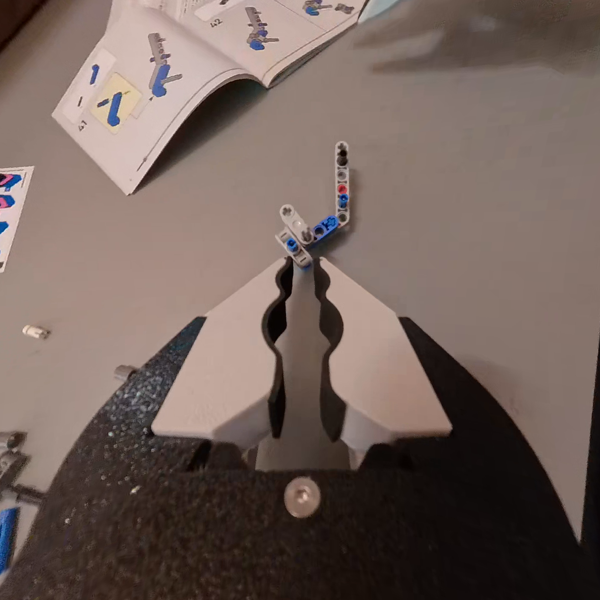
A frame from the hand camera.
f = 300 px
From where the camera sits, does the spot at pixel <321, 436> lie nearer than the spot at pixel <273, 7>?
yep
which of the spot at pixel <343, 73> and the spot at pixel <529, 345> does the camera see from farther away
Answer in a sentence.
The spot at pixel <343, 73> sits farther back.
Depth of the spot at pixel <463, 242> from the viewer? Tell me briefly.
Looks like 16.8 centimeters.
